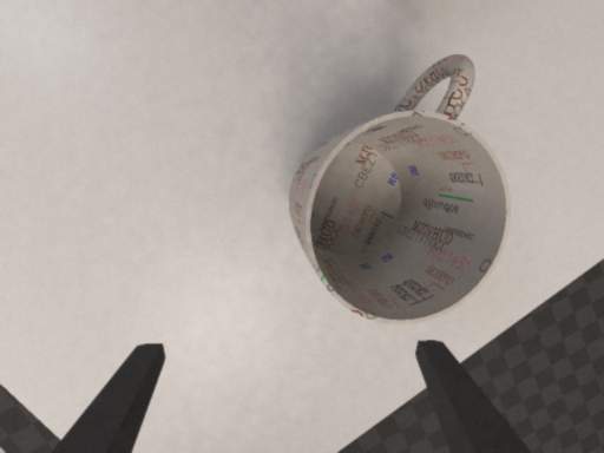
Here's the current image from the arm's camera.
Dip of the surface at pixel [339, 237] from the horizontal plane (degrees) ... 0
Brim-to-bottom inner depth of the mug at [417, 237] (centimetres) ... 10
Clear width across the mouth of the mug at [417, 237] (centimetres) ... 9
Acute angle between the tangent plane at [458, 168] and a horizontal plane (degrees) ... 89
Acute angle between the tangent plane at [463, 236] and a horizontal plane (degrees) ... 89
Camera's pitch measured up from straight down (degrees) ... 13
